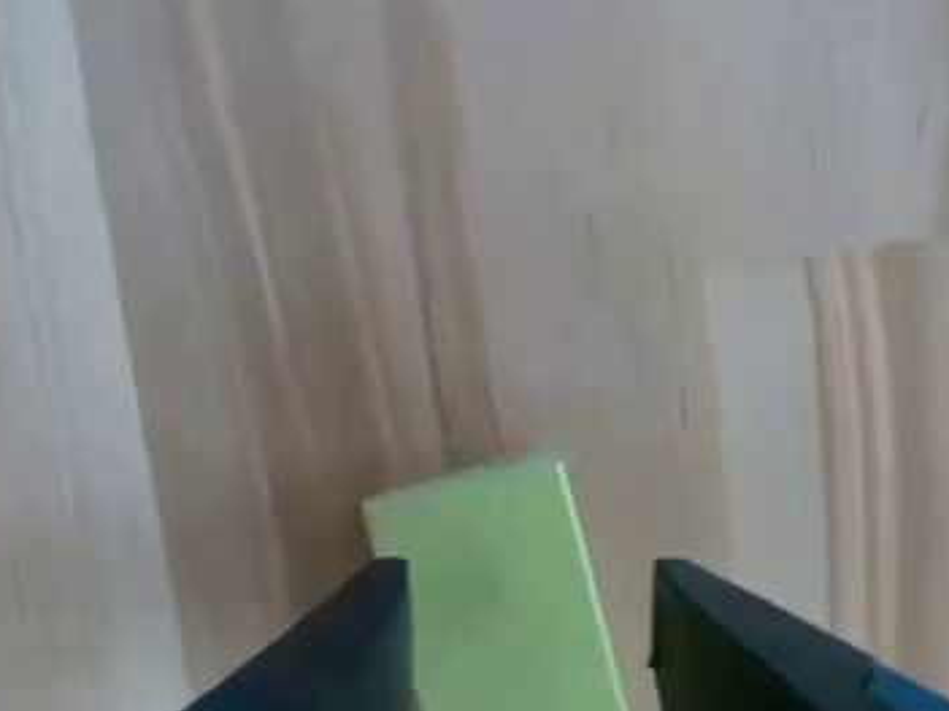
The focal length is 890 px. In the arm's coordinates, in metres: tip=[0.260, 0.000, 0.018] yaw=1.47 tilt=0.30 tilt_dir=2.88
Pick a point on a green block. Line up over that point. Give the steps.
Green block: at (506, 671)
Where the gripper would land: (532, 572)
Offset right in the picture ≈ -0.004 m
Offset up in the picture ≈ -0.013 m
Picture right, in the arm's axes = (cos(yaw), sin(yaw)) = (cos(1.47), sin(1.47)) = (0.101, 0.995)
Picture up, in the arm's axes = (-sin(yaw), cos(yaw)) = (-0.995, 0.101)
Move = offset right × picture right + offset up × picture up = -0.004 × (0.101, 0.995) + (-0.013) × (-0.995, 0.101) = (0.013, -0.005) m
Target = tip + move = (0.260, 0.000) + (0.013, -0.005) = (0.273, -0.005) m
Length of the move = √(0.013² + (-0.005)²) = 0.014 m
Lined up before the move (within 0.02 m)? 0.014 < 0.02, so yes
